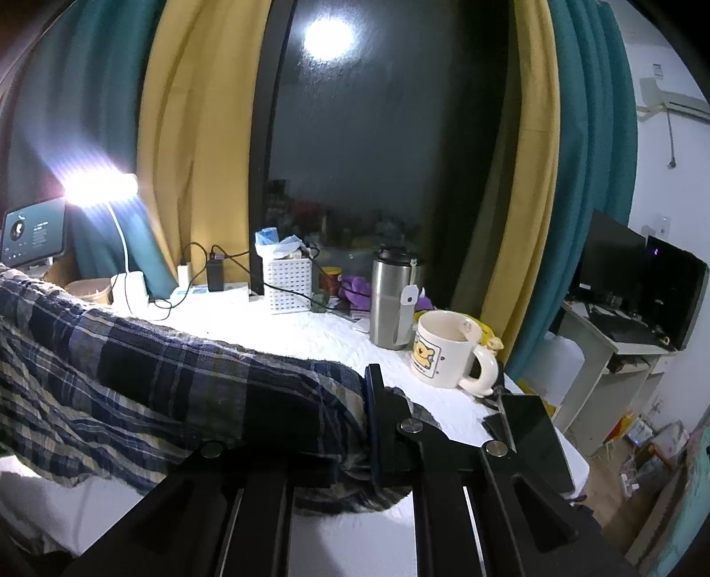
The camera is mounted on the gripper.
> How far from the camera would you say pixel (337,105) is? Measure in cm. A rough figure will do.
52 centimetres.
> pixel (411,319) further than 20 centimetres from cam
Yes.
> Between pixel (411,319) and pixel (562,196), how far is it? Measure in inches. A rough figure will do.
23 inches.
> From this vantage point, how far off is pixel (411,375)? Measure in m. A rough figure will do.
0.40 metres.
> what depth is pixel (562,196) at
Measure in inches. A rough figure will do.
21 inches.
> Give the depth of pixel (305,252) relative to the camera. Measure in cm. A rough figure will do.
52 centimetres.
